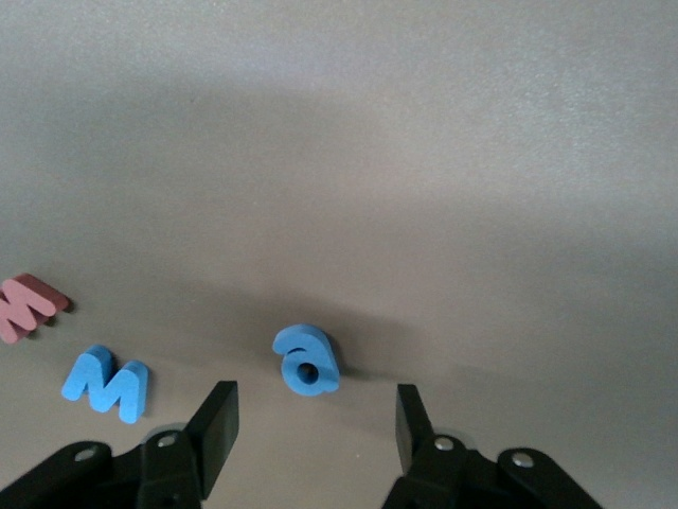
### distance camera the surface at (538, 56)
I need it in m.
Roughly 0.142 metres from the viewpoint.

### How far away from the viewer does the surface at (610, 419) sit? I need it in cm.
About 18.6 centimetres.

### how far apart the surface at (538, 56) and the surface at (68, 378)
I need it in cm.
Looks like 24.3 centimetres.

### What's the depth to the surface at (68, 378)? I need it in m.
Estimated at 0.195 metres.

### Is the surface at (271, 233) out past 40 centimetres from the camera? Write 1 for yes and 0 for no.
0

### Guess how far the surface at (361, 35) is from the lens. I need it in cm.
Roughly 14.4 centimetres from the viewpoint.

